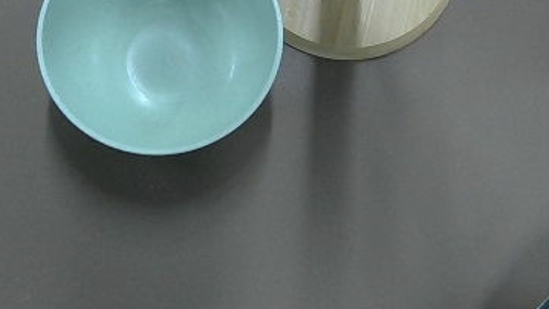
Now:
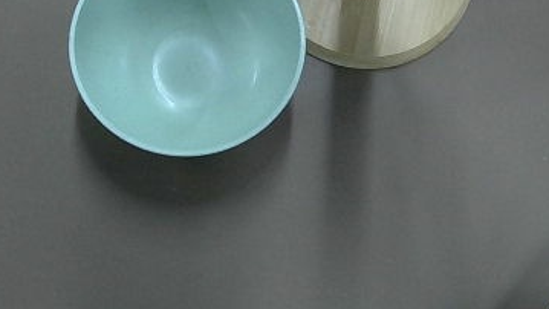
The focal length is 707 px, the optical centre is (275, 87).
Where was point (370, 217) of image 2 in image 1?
[354, 214]
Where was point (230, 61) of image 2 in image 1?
[207, 55]
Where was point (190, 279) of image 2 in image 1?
[168, 280]
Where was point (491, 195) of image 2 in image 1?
[478, 188]
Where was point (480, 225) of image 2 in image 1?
[467, 220]
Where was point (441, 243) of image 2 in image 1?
[426, 239]
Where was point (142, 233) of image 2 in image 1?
[119, 233]
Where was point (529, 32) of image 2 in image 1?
[516, 20]
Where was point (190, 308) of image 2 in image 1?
out of view
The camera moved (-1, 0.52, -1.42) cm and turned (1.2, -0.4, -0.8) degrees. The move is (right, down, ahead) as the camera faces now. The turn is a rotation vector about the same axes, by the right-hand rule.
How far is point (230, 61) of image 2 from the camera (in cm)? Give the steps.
Match in image 1: (207, 55)
Lens distortion: small
Corrected for the turn = (207, 55) rotated by (-1.2, 0.4, 0.8) degrees = (212, 69)
Disparity in x = 212 - 230 = -18 px
Pixels from centre = 212 - 275 = -63 px
Depth = (focal length * move right - pixels from centre * move ahead) / disparity = (707 * (-1) - (-63) * (-1.42)) / (-18) = (-707 - 89.46) / (-18) = -796.46 / (-18) = 44.2 cm
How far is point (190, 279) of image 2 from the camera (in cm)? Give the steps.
Match in image 1: (168, 280)
Lens distortion: small
Corrected for the turn = (168, 280) rotated by (-1.2, 0.4, 0.8) degrees = (170, 294)
Disparity in x = 170 - 190 = -20 px
Pixels from centre = 170 - 275 = -105 px
Depth = (focal length * move right - pixels from centre * move ahead) / disparity = (707 * (-1) - (-105) * (-1.42)) / (-20) = (-707 - 149.1) / (-20) = -856.1 / (-20) = 42.8 cm
